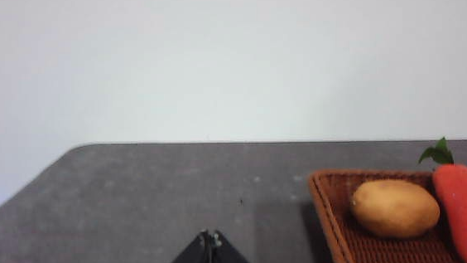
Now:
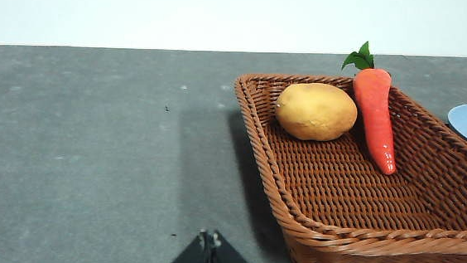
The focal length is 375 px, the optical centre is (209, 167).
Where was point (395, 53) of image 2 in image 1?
out of view
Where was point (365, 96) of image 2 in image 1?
[447, 194]
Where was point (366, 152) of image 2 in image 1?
[454, 252]
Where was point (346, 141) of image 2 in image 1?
[431, 240]
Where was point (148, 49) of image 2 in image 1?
[223, 142]
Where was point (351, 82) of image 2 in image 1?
[430, 177]
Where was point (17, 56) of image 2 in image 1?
[111, 152]
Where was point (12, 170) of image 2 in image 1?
[104, 262]
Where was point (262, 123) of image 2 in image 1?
[338, 219]
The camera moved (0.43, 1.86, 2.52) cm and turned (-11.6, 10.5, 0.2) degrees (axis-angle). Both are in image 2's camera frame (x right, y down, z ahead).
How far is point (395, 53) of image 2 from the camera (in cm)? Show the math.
Match in image 1: out of view, so can't triangulate
Depth by eye ≈ 78.7 cm
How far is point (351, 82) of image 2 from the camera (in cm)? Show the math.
Match in image 1: (430, 177)
Lens distortion: small
Without the rotation = (430, 177) rotated by (11.6, -10.5, -0.2) degrees = (348, 102)
Parallax in y = 102 − 82 = 20 px
Pixels from centre = 102 − 167 = -65 px
Depth = (focal length × move down − pixels from centre × move ahead) / parallax = (375 × 1.86 − (-65) × 2.52) / 20 = (697.5 − (-163.8)) / 20 = 861.3 / 20 = 43.1 cm
